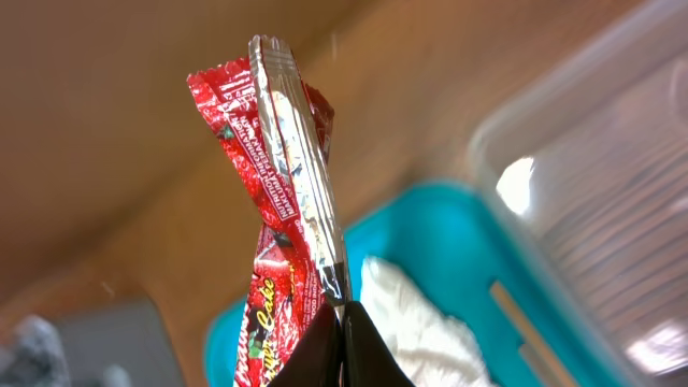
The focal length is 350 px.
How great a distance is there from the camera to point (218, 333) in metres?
0.33

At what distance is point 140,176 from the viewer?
0.39 m

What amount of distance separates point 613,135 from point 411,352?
203 mm

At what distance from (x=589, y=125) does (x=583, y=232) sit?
75mm

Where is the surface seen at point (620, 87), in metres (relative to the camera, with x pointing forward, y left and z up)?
(0.236, -0.191, 0.071)

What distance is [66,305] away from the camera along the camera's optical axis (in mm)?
454

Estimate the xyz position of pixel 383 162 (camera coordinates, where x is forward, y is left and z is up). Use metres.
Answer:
(0.300, -0.036, 0.025)

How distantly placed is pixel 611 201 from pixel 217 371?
35.4cm

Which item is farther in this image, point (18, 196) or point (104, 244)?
point (104, 244)

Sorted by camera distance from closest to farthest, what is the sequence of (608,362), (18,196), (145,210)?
1. (608,362)
2. (18,196)
3. (145,210)

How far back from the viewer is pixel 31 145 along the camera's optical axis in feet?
0.94

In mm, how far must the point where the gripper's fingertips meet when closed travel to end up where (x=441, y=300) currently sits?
190

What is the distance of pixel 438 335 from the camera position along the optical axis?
0.804 feet

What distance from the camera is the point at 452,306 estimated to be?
25.9 cm

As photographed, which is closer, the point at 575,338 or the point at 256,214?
the point at 575,338

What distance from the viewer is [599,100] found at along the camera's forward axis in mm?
240

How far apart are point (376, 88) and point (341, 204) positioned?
4.26 inches

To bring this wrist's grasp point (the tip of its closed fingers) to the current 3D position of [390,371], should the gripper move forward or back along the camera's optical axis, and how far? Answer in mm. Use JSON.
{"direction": "back", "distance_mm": 36}

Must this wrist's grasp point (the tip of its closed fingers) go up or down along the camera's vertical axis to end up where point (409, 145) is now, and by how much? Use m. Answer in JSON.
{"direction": "up", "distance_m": 0.074}

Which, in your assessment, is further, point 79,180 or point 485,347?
point 79,180

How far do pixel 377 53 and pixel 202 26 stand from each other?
149 mm

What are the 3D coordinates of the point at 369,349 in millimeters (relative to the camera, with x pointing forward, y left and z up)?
(66, -5, -30)

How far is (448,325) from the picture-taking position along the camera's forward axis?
24.9cm

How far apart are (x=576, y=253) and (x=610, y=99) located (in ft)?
0.35

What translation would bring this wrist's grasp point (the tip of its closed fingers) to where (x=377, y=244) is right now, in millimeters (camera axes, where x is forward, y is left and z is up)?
(194, -31, -8)

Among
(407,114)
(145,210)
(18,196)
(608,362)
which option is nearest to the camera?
(608,362)

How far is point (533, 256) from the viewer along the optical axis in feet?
0.80
